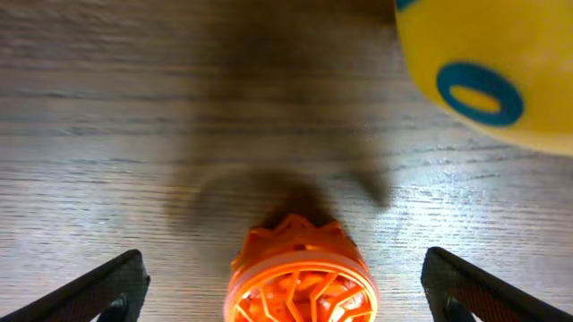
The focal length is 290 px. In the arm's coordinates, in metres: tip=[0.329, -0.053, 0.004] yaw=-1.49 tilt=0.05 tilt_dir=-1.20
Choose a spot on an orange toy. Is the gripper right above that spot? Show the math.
Orange toy: pixel (303, 282)
Where the gripper would land: (285, 264)
Error right in the picture ≈ 0.006 m
Error up in the picture ≈ -0.001 m
Picture right, in the arm's axes = (cos(yaw), sin(yaw)) = (cos(-1.49), sin(-1.49)) = (0.081, -0.997)
Picture up, in the arm's axes = (-sin(yaw), cos(yaw)) = (0.997, 0.081)
Move = error right × picture right + error up × picture up = 0.006 × (0.081, -0.997) + (-0.001) × (0.997, 0.081) = (-0.001, -0.006) m
New position = tip + move = (0.329, -0.053) + (-0.001, -0.006) = (0.328, -0.059) m
Length of the move = √((-0.001)² + (-0.006)²) = 0.006 m
Lined up (within 0.02 m)? 0.006 < 0.02, so yes
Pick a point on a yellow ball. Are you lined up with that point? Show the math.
Yellow ball: pixel (488, 47)
Where the gripper would land: (285, 264)
Error right in the picture ≈ 0.028 m
Error up in the picture ≈ 0.069 m
Picture right, in the arm's axes = (cos(yaw), sin(yaw)) = (cos(-1.49), sin(-1.49)) = (0.081, -0.997)
Picture up, in the arm's axes = (-sin(yaw), cos(yaw)) = (0.997, 0.081)
Move = error right × picture right + error up × picture up = 0.028 × (0.081, -0.997) + 0.069 × (0.997, 0.081) = (0.071, -0.022) m
New position = tip + move = (0.329, -0.053) + (0.071, -0.022) = (0.400, -0.075) m
Length of the move = √(0.071² + (-0.022)²) = 0.074 m
Lined up (within 0.02 m)? 0.074 ≥ 0.02, so no
